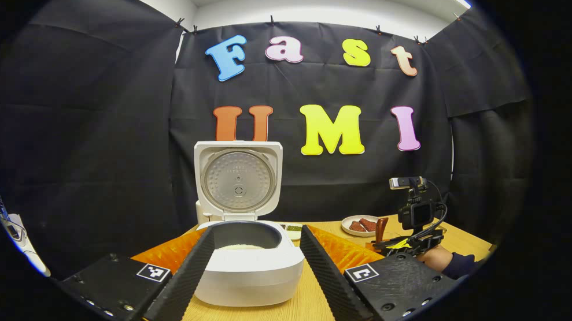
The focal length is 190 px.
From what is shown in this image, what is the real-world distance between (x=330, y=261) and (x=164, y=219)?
3.003ft

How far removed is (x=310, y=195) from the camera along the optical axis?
34.07 inches

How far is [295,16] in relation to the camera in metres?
0.848

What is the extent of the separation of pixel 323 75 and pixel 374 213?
86.7cm

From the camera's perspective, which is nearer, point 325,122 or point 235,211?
point 235,211

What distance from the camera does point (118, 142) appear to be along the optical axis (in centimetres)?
50.5

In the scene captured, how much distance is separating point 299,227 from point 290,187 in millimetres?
232

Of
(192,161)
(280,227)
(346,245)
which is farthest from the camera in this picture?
(192,161)

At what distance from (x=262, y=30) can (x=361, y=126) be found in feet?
2.815

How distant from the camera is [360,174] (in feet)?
2.859

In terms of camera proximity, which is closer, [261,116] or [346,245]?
[346,245]

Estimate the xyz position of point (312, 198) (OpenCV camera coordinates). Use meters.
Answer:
(0.127, 0.207, 0.866)

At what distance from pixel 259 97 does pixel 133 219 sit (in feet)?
2.961

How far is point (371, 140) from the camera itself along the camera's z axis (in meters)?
0.873

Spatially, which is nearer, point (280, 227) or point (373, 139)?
point (280, 227)

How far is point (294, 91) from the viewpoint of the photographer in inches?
34.22

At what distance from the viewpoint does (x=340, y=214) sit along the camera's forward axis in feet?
2.863

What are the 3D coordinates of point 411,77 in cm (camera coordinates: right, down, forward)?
(81.1, -55.8, 84.0)

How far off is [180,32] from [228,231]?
1238 millimetres

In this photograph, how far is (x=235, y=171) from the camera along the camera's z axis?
445mm

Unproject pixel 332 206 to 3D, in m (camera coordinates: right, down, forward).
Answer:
(0.235, 0.259, 0.870)

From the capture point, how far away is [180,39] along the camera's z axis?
0.738 meters

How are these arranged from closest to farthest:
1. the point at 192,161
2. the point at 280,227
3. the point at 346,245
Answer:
1. the point at 346,245
2. the point at 280,227
3. the point at 192,161
